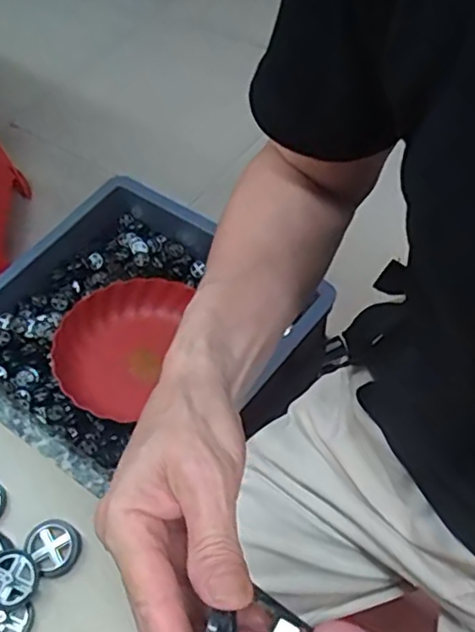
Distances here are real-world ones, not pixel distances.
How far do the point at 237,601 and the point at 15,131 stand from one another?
1.594 m

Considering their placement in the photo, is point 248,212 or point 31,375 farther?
point 31,375

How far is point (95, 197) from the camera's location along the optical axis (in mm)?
976

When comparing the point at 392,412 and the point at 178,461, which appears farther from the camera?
the point at 392,412

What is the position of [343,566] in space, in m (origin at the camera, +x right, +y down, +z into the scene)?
(0.084, 0.200, 0.492)

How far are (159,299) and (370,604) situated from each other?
560 mm

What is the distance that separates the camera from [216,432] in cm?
25.6

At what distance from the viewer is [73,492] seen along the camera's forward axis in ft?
1.068

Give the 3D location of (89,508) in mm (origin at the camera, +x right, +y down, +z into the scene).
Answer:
(-77, 100, 319)

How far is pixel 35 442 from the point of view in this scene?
348 mm

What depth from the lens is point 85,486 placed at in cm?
33.0

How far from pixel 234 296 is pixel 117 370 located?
0.567 m

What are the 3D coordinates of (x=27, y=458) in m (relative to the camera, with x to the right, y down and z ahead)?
(-0.115, 0.079, 0.341)

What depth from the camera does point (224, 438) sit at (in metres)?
0.256

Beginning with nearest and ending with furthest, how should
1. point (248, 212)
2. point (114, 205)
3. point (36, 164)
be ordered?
1. point (248, 212)
2. point (114, 205)
3. point (36, 164)

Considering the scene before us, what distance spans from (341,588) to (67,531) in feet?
0.916

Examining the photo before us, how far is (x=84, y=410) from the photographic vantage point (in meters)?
0.824

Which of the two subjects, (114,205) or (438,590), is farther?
(114,205)

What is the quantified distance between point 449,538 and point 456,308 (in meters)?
0.146

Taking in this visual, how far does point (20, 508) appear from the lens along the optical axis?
0.320m

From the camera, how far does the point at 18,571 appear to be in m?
0.295

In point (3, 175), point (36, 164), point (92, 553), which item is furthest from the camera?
point (36, 164)

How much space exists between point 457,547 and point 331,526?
0.113 meters
